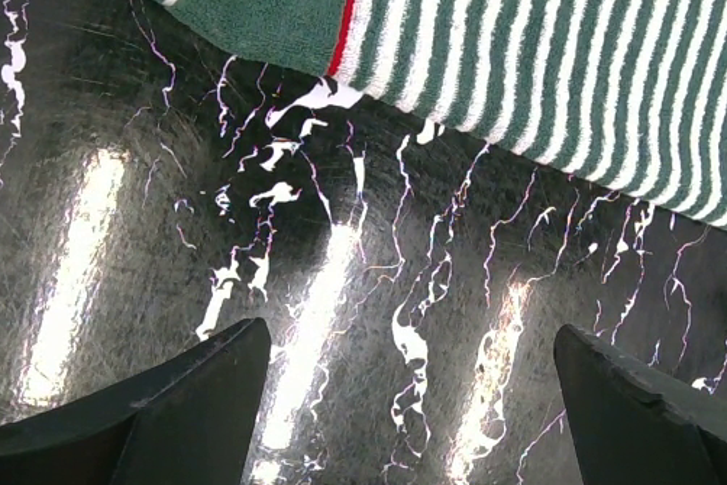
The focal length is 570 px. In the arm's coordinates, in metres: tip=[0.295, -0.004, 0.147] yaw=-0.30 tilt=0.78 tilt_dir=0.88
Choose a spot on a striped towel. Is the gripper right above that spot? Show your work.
Striped towel: pixel (675, 58)
Going straight down, the gripper lands at: (317, 262)
Error right in the image ≈ 0.208 m
Error up in the image ≈ 0.112 m
Image right, in the arm's axes = (cos(yaw), sin(yaw)) = (cos(-0.30), sin(-0.30)) = (0.955, -0.296)
Image up, in the arm's axes = (-sin(yaw), cos(yaw)) = (0.296, 0.955)
Move = error right · image right + error up · image up = 0.208 · (0.955, -0.296) + 0.112 · (0.296, 0.955) = (0.232, 0.045) m
Target = tip + move = (0.295, -0.004) + (0.232, 0.045) = (0.527, 0.041) m
Length of the move = √(0.232² + 0.045²) = 0.236 m
Lined up (within 0.02 m)? 0.236 ≥ 0.02, so no
